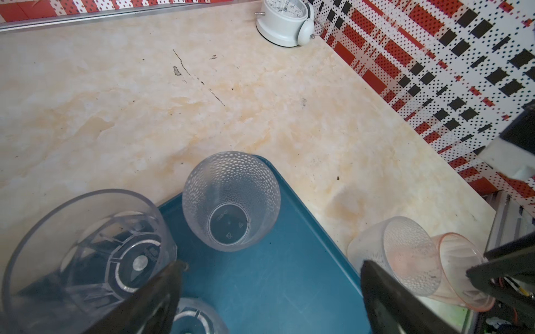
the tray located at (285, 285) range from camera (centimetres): 22.5
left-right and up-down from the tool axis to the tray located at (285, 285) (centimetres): right 1.8, down 13.5
